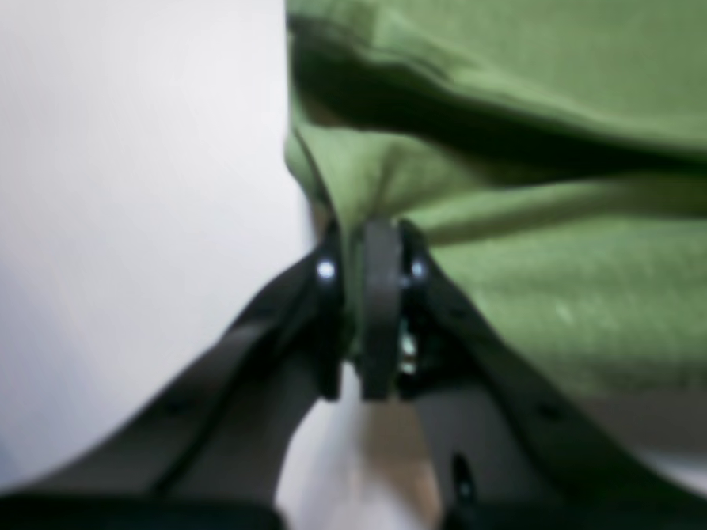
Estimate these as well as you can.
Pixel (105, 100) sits 21 cm from the camera.
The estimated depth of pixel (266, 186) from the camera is 20 cm.
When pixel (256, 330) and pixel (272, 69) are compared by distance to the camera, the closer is pixel (256, 330).
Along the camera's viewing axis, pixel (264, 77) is 20 cm out.
